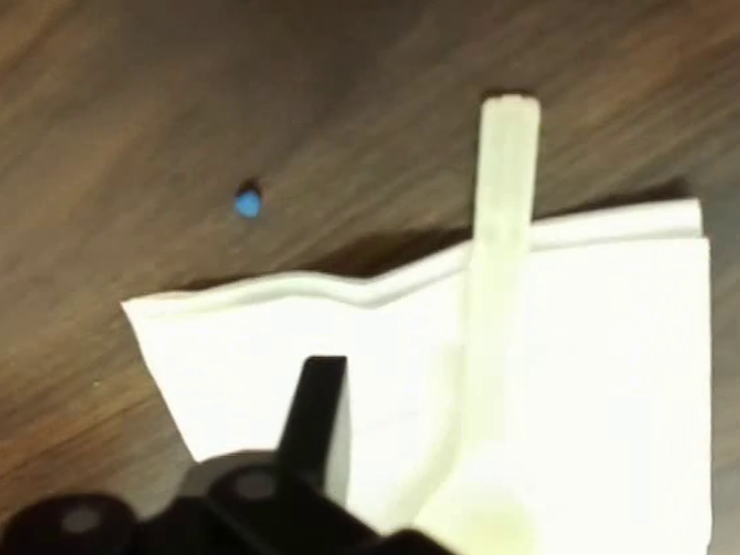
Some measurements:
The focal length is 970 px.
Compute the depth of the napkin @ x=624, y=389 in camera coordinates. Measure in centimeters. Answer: Roughly 22.0 cm from the viewpoint.
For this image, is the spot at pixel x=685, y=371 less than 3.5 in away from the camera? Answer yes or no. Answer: no
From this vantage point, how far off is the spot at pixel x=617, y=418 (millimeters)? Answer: Estimated at 226 mm.
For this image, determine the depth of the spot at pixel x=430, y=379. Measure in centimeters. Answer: The spot at pixel x=430, y=379 sits about 22.1 cm away.
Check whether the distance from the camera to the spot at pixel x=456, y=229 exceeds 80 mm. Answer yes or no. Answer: yes
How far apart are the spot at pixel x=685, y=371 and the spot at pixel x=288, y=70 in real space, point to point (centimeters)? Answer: ~11.2 cm
